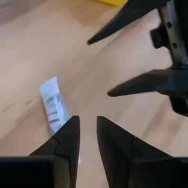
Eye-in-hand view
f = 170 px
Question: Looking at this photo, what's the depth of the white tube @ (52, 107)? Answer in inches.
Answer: It's roughly 7.9 inches from the lens.

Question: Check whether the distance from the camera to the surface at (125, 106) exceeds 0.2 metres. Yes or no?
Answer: Yes

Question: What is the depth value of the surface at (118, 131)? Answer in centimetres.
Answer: 8.3 centimetres from the camera.

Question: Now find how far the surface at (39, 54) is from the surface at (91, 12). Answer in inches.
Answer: It's about 5.0 inches.

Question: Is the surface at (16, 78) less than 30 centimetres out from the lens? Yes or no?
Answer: Yes

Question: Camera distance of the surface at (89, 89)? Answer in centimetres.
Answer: About 24.1 centimetres from the camera.

